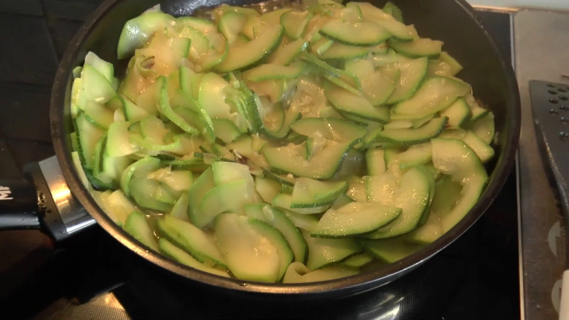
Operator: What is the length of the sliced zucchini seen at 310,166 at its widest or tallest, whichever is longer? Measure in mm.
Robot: Roughly 48 mm
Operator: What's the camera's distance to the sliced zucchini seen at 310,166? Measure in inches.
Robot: Roughly 15.7 in
